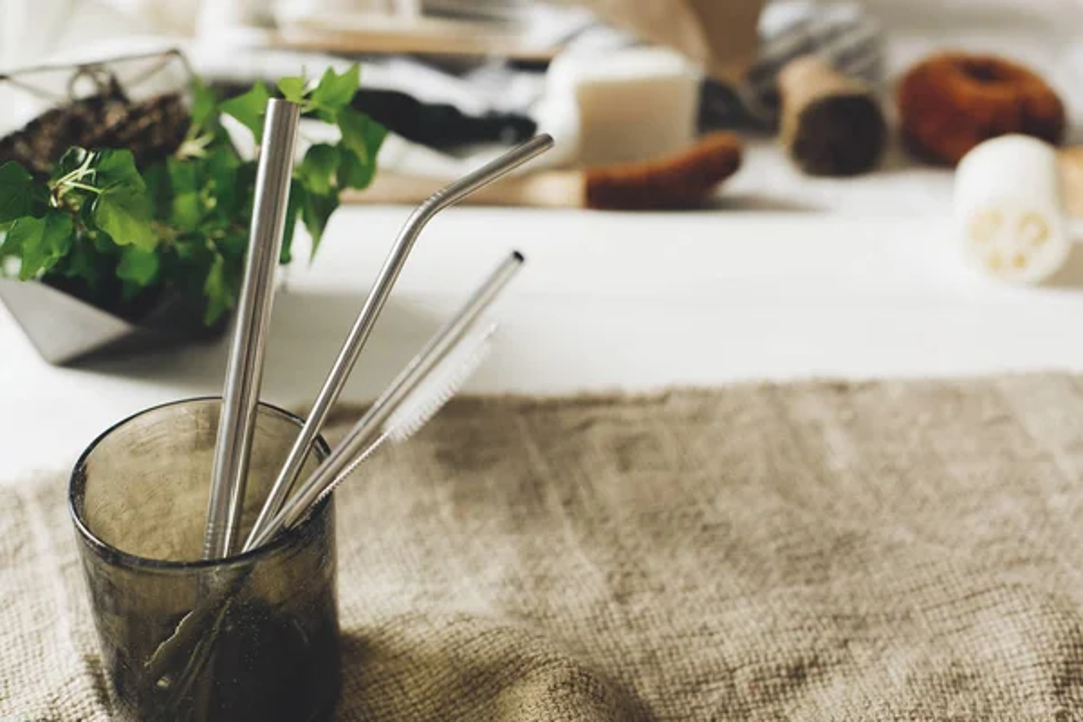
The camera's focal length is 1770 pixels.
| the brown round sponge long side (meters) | 0.088 |
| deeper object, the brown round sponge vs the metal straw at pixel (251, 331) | brown round sponge |
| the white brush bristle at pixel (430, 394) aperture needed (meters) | 0.010 |
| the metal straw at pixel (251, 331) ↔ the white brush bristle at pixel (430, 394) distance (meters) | 0.061 |
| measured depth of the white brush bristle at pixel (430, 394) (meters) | 0.573 |
